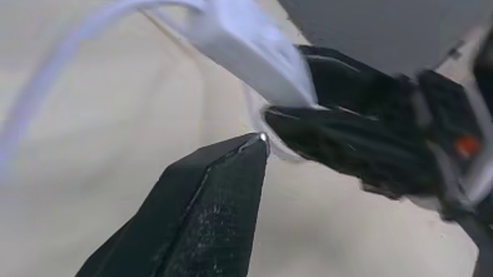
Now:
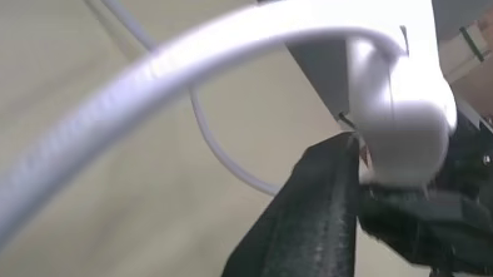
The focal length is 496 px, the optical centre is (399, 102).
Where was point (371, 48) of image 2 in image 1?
moved
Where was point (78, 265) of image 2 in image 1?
hidden
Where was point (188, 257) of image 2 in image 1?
hidden
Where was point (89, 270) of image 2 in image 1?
hidden
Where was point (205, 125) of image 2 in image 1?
hidden
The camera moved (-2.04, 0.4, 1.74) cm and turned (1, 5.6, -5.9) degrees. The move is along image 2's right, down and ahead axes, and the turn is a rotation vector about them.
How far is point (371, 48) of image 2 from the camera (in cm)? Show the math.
Same point in image 1: it moved, so can't triangulate
Estimated depth ≈ 8.6 cm
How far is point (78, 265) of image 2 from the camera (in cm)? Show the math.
Same point in image 1: hidden, so can't triangulate
Estimated depth ≈ 20.1 cm
